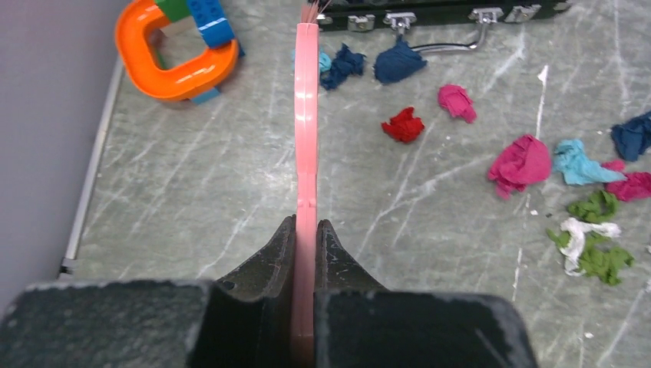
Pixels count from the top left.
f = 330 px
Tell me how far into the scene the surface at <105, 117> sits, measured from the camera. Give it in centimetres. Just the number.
41.4
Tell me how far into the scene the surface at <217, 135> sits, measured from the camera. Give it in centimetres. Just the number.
39.7
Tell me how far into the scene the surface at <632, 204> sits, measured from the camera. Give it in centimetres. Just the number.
36.9
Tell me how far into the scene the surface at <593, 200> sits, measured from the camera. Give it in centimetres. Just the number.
35.9
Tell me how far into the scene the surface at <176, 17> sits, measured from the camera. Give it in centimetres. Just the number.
38.3
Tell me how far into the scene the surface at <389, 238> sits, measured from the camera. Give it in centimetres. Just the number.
37.7
